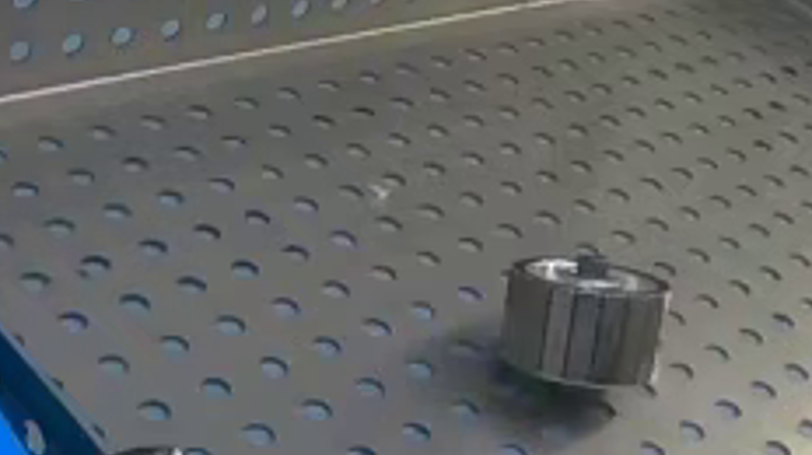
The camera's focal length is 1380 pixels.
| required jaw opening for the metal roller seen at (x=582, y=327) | 3.3 cm |
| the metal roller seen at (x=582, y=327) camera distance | 28.2 cm |
